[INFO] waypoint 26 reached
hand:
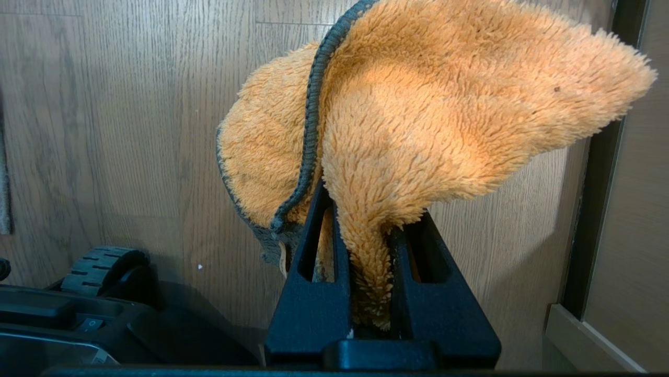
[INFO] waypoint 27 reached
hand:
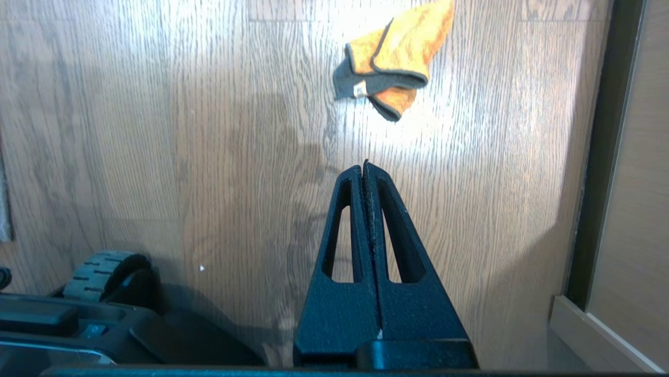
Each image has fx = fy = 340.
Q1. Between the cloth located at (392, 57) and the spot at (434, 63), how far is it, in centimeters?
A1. 9

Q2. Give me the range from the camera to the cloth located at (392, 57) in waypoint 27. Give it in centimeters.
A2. 44

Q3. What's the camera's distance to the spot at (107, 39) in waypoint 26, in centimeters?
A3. 49

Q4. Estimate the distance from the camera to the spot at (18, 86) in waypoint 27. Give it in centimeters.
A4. 50

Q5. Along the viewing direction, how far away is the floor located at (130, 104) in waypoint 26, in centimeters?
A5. 51

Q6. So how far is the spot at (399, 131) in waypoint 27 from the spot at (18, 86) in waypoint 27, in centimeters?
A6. 58

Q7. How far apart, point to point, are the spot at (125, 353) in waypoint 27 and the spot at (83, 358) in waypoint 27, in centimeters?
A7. 3

